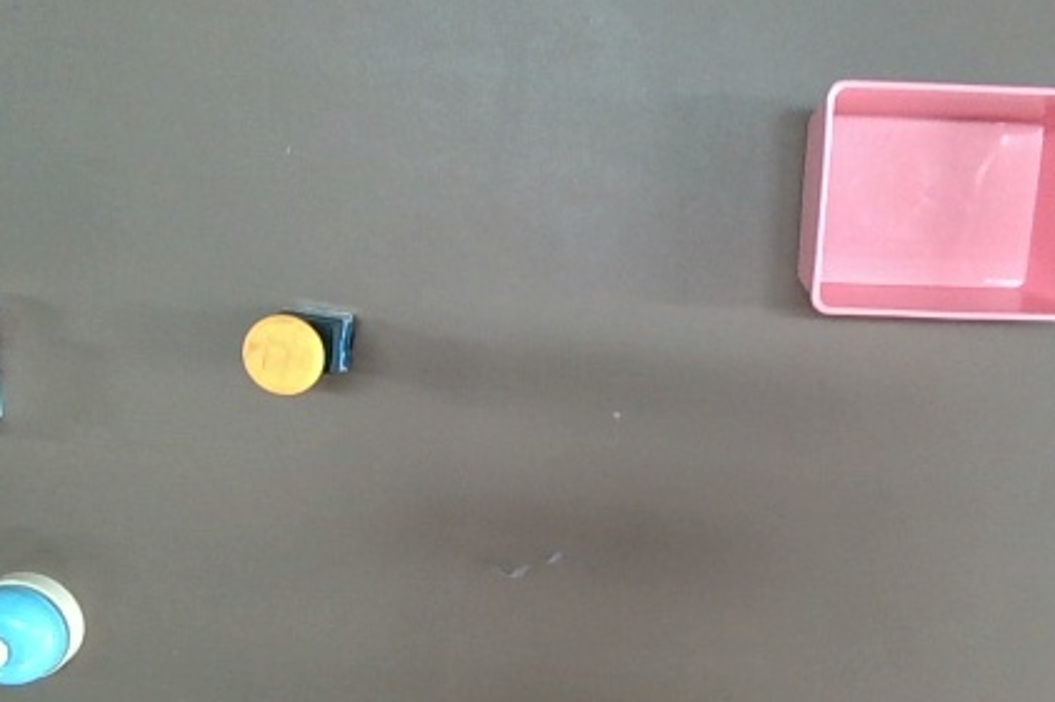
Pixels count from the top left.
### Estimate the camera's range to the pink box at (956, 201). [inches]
20.9 in

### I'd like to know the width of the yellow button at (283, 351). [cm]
4.0 cm

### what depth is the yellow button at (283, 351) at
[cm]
46.8 cm

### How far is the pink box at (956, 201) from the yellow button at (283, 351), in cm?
36.6 cm

